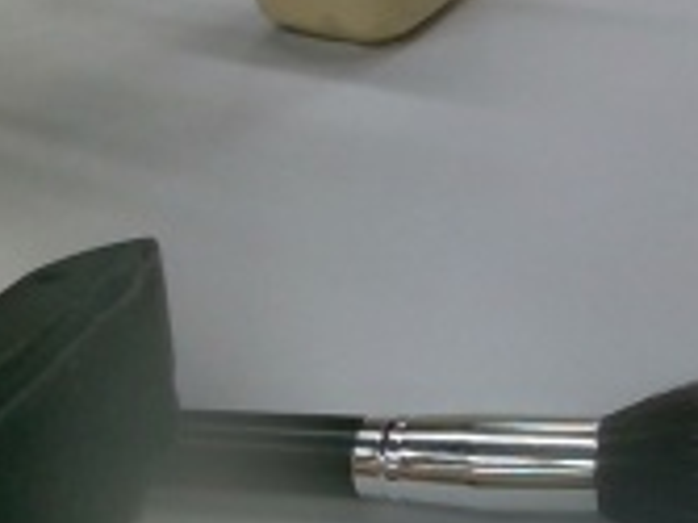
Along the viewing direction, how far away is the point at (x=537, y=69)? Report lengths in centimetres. Roughly 33.0 cm from the viewpoint.
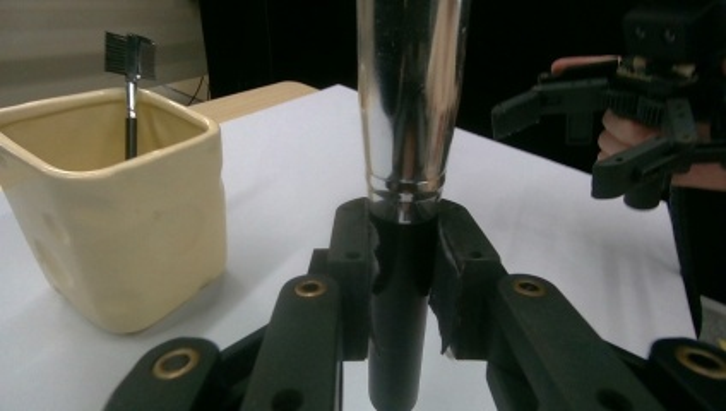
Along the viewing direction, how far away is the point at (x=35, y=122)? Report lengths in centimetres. Roughly 18.3 cm from the viewpoint.
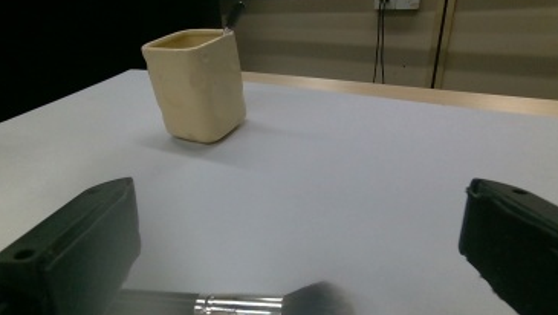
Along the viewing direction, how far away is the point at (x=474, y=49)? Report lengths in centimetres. Roughly 129.3 cm from the viewpoint.
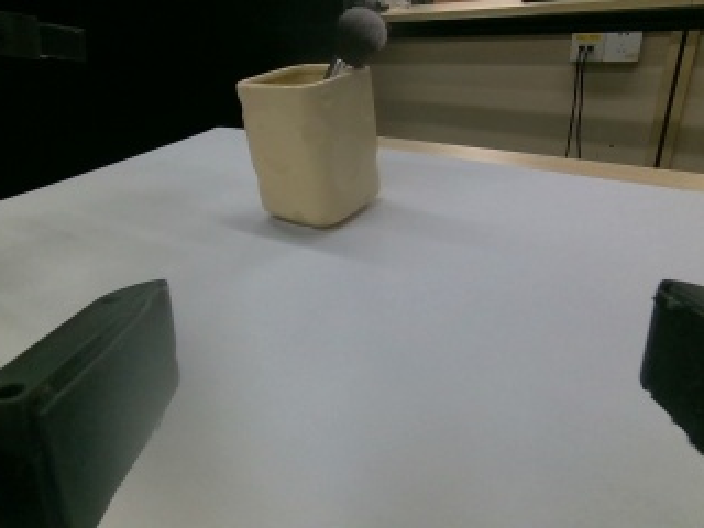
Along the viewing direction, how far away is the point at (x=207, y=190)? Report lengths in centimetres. Roughly 48.0 cm from the viewpoint.
